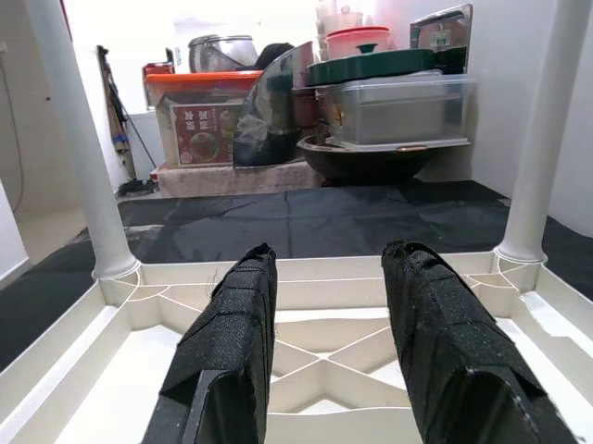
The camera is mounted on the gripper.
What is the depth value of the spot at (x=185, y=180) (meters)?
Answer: 1.187 m
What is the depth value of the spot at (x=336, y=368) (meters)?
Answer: 0.286 m
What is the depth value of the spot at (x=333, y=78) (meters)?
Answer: 0.889 m
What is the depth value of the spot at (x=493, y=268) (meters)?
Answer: 0.440 m
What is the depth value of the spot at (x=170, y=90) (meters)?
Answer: 1.130 m
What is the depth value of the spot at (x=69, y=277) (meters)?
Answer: 0.510 m
